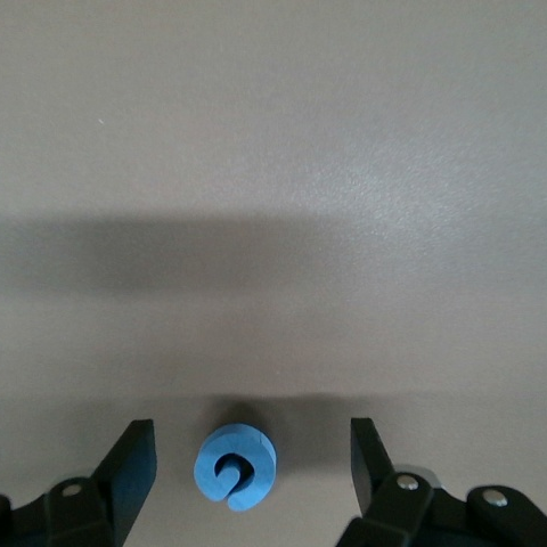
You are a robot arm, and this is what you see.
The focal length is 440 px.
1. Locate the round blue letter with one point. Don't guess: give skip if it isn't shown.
[236, 466]
